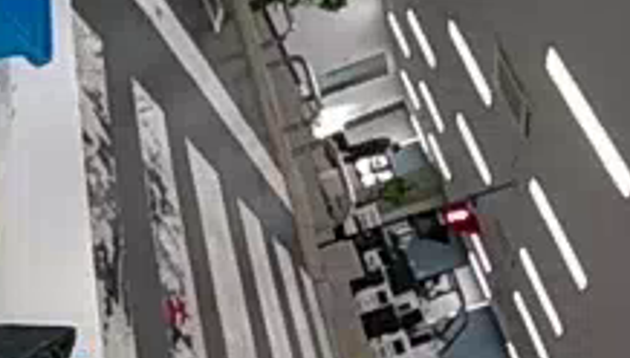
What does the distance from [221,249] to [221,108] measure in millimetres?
1910

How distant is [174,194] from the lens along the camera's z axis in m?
3.486

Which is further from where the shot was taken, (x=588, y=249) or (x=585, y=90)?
(x=588, y=249)

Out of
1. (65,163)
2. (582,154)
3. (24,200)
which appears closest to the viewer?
(24,200)

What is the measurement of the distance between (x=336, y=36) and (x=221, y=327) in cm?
548.0

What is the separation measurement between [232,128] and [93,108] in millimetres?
2960

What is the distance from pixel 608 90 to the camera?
4.092 meters

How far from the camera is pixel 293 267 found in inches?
242.59

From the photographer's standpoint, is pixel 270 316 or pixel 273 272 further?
pixel 273 272

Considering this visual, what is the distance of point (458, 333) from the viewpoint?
34.001ft

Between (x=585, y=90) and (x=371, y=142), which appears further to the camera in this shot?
(x=371, y=142)

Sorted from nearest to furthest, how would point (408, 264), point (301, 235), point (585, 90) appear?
1. point (585, 90)
2. point (301, 235)
3. point (408, 264)

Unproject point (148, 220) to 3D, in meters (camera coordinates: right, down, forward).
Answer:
(-0.789, 0.198, 2.975)

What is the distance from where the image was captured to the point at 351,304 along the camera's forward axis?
8000mm

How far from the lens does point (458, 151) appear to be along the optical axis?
798.3cm

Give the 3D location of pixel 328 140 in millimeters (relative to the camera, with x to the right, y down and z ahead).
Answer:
(170, -530, 8457)

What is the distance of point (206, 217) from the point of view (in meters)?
3.910

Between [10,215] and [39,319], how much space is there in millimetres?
101

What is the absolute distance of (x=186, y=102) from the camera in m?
4.467

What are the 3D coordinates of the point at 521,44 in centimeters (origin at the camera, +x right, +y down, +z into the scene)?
(178.7, -116.8, 541.7)

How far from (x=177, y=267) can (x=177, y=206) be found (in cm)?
43.5

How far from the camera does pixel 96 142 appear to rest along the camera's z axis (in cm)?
272.1

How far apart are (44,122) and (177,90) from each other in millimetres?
3725
